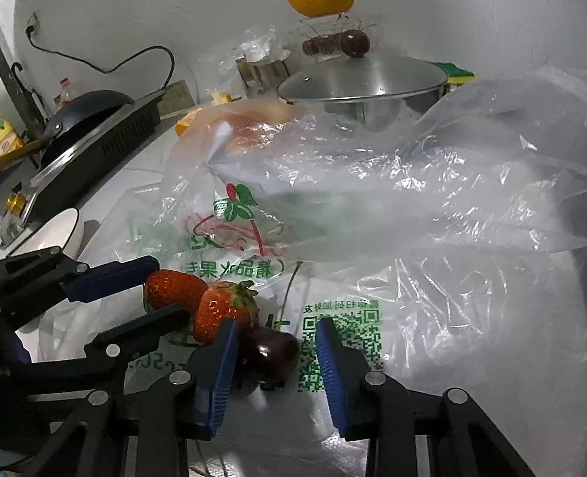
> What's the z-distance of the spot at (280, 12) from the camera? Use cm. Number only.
39.8
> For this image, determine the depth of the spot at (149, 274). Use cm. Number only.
15.3
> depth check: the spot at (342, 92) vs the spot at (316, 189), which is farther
spot at (342, 92)
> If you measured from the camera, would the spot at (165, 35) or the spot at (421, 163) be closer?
spot at (421, 163)
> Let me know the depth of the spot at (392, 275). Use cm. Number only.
13.2
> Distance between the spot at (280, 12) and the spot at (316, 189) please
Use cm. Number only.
48.6
